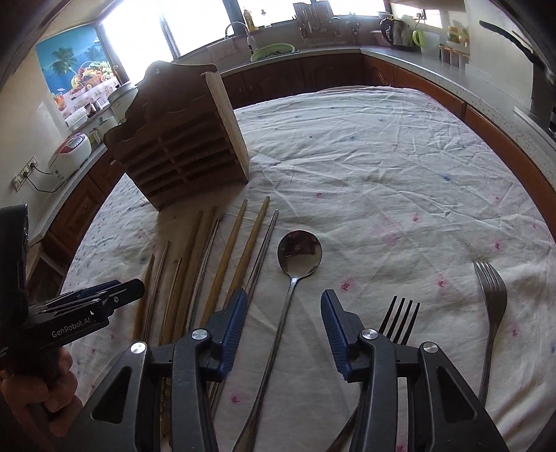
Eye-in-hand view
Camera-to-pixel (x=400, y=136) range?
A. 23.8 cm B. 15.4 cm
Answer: A. 23.8 cm
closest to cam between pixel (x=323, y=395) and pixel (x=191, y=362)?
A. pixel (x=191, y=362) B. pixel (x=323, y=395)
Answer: A. pixel (x=191, y=362)
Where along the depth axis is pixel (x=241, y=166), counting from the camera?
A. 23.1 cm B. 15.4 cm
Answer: A. 23.1 cm
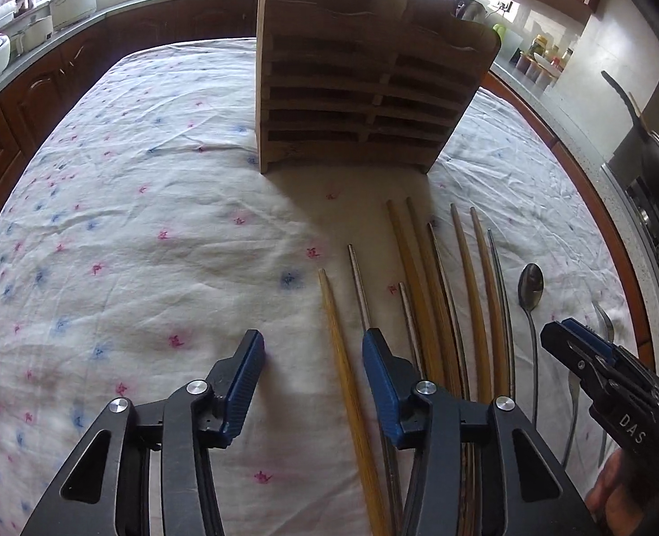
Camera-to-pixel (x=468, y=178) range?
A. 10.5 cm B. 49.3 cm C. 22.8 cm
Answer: C. 22.8 cm
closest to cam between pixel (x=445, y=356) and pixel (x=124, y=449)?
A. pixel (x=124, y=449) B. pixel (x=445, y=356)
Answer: A. pixel (x=124, y=449)
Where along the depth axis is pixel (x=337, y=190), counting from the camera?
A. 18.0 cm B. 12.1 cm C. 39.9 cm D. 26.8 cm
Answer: A. 18.0 cm
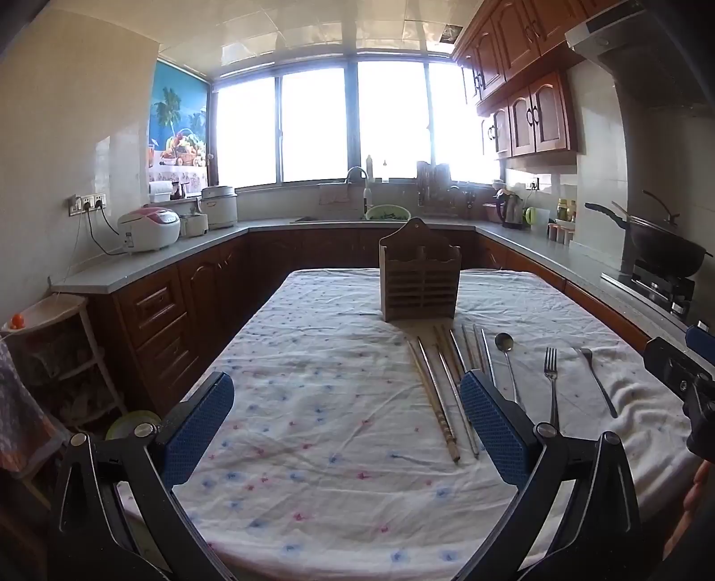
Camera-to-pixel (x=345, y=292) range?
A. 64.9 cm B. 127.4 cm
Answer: A. 64.9 cm
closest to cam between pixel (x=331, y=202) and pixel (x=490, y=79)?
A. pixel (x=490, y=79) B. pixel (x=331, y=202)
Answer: A. pixel (x=490, y=79)
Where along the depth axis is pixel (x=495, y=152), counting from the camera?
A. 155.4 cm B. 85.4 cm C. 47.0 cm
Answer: A. 155.4 cm
